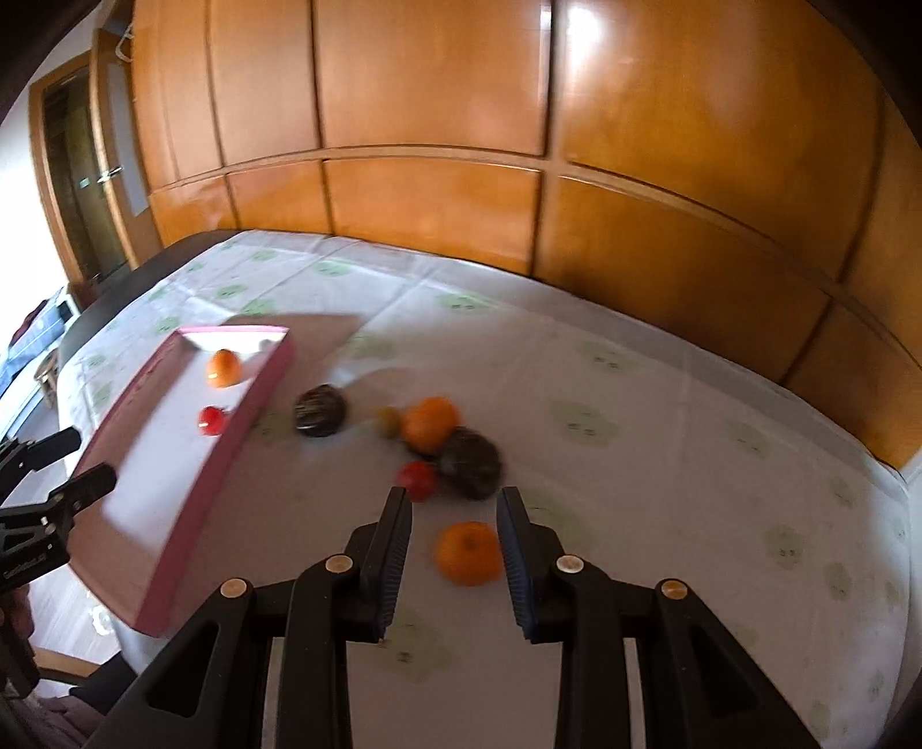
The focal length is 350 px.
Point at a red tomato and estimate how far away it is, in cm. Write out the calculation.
Position in the image: (418, 477)
Edges: (404, 466), (431, 494)
Apparent size = sqrt((431 - 404)**2 + (494 - 466)**2) = 39 px
Real size ~ 2.6 cm
Distance = focal length * real size / apparent size = 350 * 2.6 / 39 = 23.3 cm
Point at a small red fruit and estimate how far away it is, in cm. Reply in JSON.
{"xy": [212, 417], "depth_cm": 24.8}
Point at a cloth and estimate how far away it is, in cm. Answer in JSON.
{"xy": [664, 461], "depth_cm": 25.4}
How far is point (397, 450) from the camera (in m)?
0.26
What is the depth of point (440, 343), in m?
0.34
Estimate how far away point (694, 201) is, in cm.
26.7
